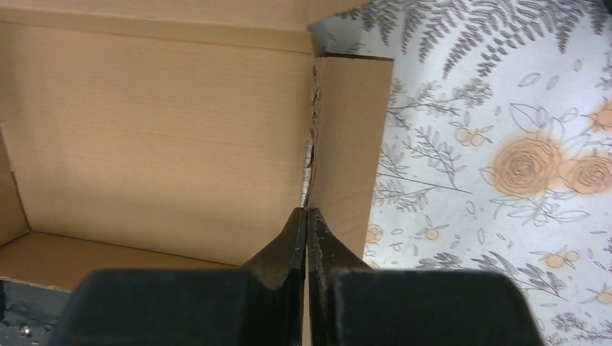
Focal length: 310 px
(1) Give me the direct distance from the point at (x=19, y=85) to the point at (x=105, y=210). Answer in centimetres. Just the number.
Solution: 11.5
(2) How far are the point at (x=155, y=186) and the point at (x=526, y=150) from each other (centimetres)? Just the number.
Solution: 27.6
(3) Give me the depth of the point at (x=506, y=45). Answer in centimetres. Just the number.
Solution: 18.9
